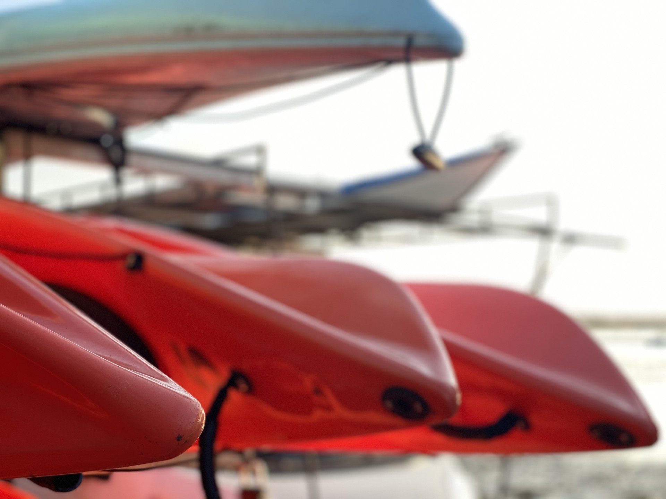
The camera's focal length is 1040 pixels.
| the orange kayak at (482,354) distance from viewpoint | 1.86 meters |
